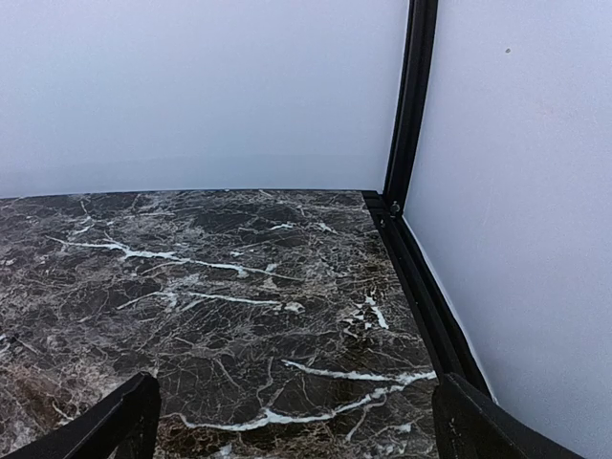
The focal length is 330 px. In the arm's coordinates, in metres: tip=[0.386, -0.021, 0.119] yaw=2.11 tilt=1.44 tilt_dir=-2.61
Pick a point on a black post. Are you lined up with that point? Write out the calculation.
Black post: at (413, 105)
Spot straight below the gripper: below the picture
Error right in the picture ≈ 0.157 m
Error up in the picture ≈ 0.384 m
Picture right, in the arm's axes = (cos(yaw), sin(yaw)) = (cos(2.11), sin(2.11)) = (-0.513, 0.858)
Picture up, in the arm's axes = (-sin(yaw), cos(yaw)) = (-0.858, -0.513)
Move = error right × picture right + error up × picture up = 0.157 × (-0.513, 0.858) + 0.384 × (-0.858, -0.513) = (-0.410, -0.062) m
Target = tip + move = (0.386, -0.021) + (-0.410, -0.062) = (-0.024, -0.083) m
Length of the move = √((-0.410)² + (-0.062)²) = 0.415 m
Lined up (within 0.02 m)? 0.415 ≥ 0.02, so no
